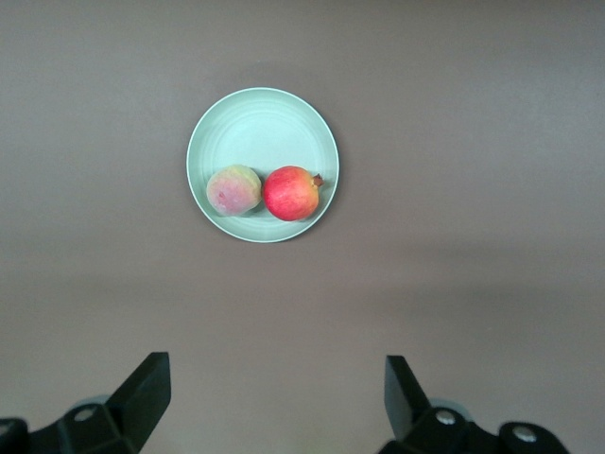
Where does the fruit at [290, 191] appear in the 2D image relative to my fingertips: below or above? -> The fruit at [290, 191] appears above the fingertips in the 2D image.
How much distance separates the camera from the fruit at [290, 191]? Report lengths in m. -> The depth is 0.491m.
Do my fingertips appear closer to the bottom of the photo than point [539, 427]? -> No.
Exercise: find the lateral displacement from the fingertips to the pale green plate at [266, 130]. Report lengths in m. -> Maybe 0.044m to the left.
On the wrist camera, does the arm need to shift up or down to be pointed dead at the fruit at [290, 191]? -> Up.
